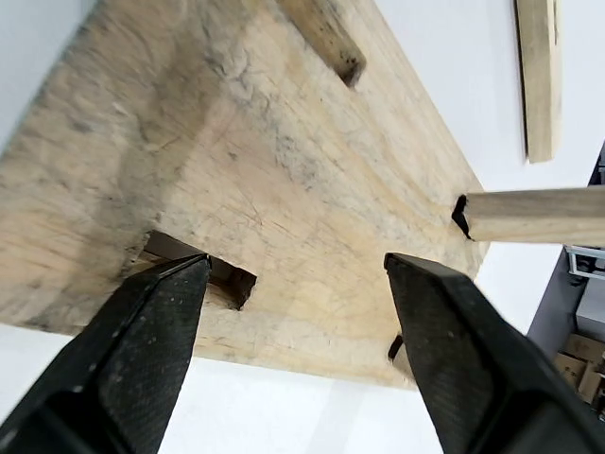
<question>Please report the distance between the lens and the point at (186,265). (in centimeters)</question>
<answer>7.8cm</answer>
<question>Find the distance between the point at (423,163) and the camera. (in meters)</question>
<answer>0.156m</answer>
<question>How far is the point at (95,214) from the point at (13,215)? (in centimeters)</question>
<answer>1.6cm</answer>
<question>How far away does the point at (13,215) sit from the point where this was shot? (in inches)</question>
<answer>2.6in</answer>
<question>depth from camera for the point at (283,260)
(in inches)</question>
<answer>4.6in</answer>
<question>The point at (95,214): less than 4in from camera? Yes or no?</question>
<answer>yes</answer>
